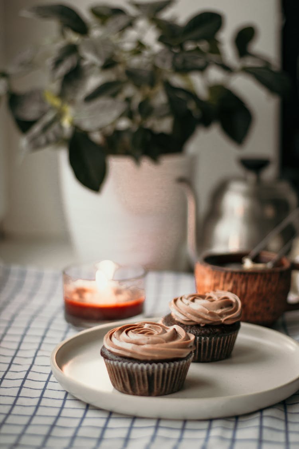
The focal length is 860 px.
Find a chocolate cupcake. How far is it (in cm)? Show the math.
Pixel: (147, 357)
Edge pixels: (103, 358), (192, 356)
Apparent span = √((192 − 103)² + (358 − 356)²) = 89 px
Real span ≈ 6.7 cm
Distance = focal length × real span ÷ apparent span = 860 × 6.7 ÷ 89 = 64.7 cm
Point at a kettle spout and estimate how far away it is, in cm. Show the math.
Pixel: (191, 218)
Edge pixels: (186, 179), (193, 264)
Apparent span = √((193 − 186)² + (264 − 179)²) = 85 px
Real span ≈ 10.1 cm
Distance = focal length × real span ÷ apparent span = 860 × 10.1 ÷ 85 = 102.2 cm
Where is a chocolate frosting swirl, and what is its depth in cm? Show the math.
Pixel: (149, 341)
Edge pixels: (103, 340), (193, 343)
Apparent span = √((193 − 103)² + (343 − 340)²) = 90 px
Real span ≈ 6.8 cm
Distance = focal length × real span ÷ apparent span = 860 × 6.8 ÷ 90 = 65.0 cm
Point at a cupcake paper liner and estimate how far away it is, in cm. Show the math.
Pixel: (148, 376)
Edge pixels: (109, 376), (186, 374)
Apparent span = √((186 − 109)² + (376 − 374)²) = 77 px
Real span ≈ 5.8 cm
Distance = focal length × real span ÷ apparent span = 860 × 5.8 ÷ 77 = 64.8 cm
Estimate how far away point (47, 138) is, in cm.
94.1
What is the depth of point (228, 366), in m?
0.719
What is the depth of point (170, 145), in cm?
106.3
